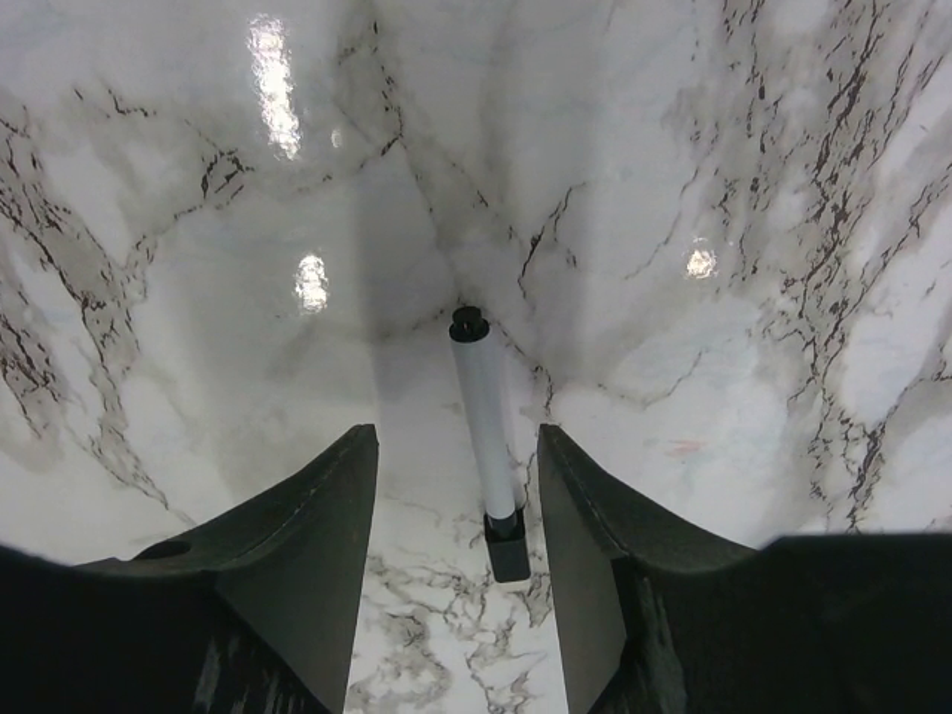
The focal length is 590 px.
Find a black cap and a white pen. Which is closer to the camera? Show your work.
Black cap: pixel (507, 548), depth ≈ 18.6 cm
White pen: pixel (484, 415), depth ≈ 15.7 cm
Depths: 15.7 < 18.6
Answer: white pen
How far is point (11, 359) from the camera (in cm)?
14.7
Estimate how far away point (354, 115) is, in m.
0.115
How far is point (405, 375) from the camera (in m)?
0.156
